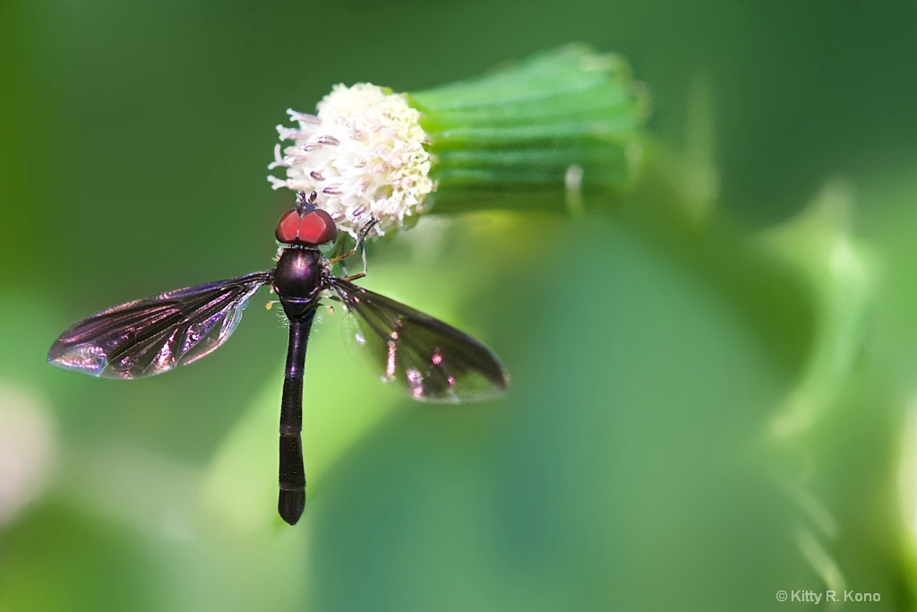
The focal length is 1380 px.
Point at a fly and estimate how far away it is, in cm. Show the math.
Position in the image: (301, 295)
Edges: (70, 328), (495, 357)
Apparent size = sqrt((495 - 70)^2 + (357 - 328)^2) = 426 px
Physical size ≈ 1.4 cm
Depth = focal length * physical size / apparent size = 1380 * 1.4 / 426 = 4.5 cm
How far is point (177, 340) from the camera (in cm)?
4.6
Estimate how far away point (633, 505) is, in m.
0.046
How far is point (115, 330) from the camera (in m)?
0.045
